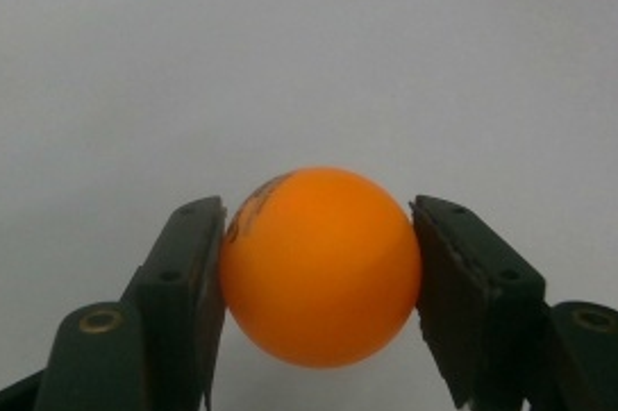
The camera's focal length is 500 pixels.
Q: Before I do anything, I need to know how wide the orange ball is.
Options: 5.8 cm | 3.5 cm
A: 3.5 cm
